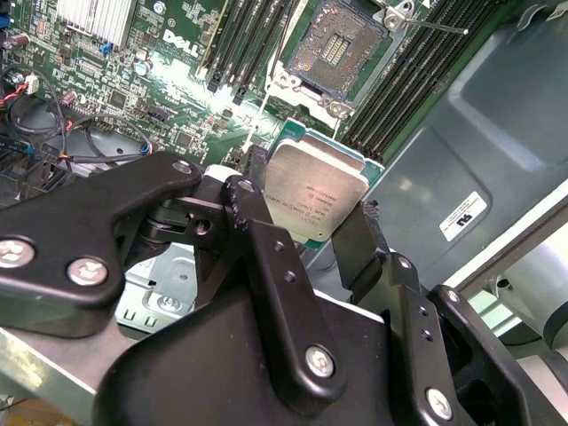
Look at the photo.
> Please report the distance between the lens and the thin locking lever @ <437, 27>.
20.1 centimetres
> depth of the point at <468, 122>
23.5 centimetres
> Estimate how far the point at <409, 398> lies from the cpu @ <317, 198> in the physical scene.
9.2 centimetres
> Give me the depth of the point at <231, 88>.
27.0 centimetres
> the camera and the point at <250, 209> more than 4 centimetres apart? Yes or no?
yes
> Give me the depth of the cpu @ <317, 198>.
14.8 centimetres
